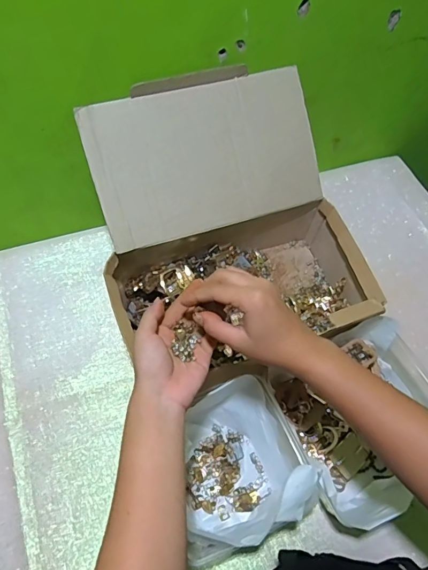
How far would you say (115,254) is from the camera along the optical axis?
555 millimetres

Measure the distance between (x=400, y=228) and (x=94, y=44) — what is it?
557 millimetres

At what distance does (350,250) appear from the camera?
58.4 cm

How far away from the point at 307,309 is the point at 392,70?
42.8 centimetres

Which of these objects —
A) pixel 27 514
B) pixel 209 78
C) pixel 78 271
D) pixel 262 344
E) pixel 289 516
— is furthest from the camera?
pixel 78 271

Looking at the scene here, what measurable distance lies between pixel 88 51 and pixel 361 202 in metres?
0.52

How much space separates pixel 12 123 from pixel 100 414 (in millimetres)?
390

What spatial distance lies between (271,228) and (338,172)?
8.56 inches

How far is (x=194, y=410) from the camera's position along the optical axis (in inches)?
20.98

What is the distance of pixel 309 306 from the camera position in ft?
1.99

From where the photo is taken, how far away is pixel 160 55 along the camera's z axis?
0.52m

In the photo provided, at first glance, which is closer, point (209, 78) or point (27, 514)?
point (27, 514)

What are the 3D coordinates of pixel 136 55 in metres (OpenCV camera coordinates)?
(-0.096, -0.284, 0.512)

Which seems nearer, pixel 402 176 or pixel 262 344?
pixel 262 344

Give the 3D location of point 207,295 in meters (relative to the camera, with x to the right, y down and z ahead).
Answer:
(-0.006, 0.010, 0.379)

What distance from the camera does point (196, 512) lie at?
48.5cm

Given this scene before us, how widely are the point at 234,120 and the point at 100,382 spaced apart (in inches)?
16.10

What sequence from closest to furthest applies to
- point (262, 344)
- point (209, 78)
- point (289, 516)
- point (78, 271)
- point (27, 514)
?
point (262, 344)
point (289, 516)
point (27, 514)
point (209, 78)
point (78, 271)

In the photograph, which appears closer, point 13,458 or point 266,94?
point 13,458

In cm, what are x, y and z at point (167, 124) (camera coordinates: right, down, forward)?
(-6.3, -21.8, 56.2)

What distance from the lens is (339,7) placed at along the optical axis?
56.6cm

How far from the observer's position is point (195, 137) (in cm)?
57.5

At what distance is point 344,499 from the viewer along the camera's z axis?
1.633 feet
